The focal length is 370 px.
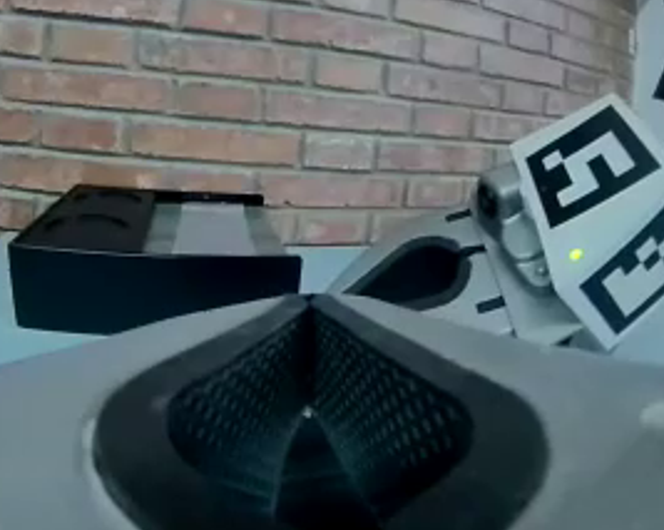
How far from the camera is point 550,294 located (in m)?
0.164

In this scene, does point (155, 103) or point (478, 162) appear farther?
point (478, 162)

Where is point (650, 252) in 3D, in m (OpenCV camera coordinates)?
(0.123, 0.005, 0.128)

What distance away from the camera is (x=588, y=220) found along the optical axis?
0.137 m

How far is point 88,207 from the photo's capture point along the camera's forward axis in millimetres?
372

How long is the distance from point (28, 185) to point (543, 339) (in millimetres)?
576

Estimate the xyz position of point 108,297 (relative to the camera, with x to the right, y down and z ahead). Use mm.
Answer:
(-194, 39, 316)

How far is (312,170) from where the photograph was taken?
542 mm

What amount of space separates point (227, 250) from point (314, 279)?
0.570ft

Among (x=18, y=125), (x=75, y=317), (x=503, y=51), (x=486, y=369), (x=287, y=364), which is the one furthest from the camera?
(x=503, y=51)

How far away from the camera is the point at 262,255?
1.155ft

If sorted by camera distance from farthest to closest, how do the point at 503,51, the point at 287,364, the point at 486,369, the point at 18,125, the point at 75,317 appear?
the point at 503,51 → the point at 18,125 → the point at 75,317 → the point at 287,364 → the point at 486,369

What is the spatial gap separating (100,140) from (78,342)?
27.0cm

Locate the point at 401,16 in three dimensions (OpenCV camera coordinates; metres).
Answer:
(0.115, -0.372, 0.482)

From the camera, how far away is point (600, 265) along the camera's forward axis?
0.130 meters

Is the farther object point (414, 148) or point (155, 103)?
point (414, 148)

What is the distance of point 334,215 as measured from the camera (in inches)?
23.00

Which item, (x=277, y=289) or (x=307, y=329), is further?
(x=277, y=289)

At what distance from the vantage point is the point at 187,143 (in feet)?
1.534

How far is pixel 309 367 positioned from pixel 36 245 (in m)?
0.290

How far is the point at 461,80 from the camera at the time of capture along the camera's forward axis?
56.1 cm

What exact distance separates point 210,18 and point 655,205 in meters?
0.503

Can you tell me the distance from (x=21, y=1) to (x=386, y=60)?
1.764 ft
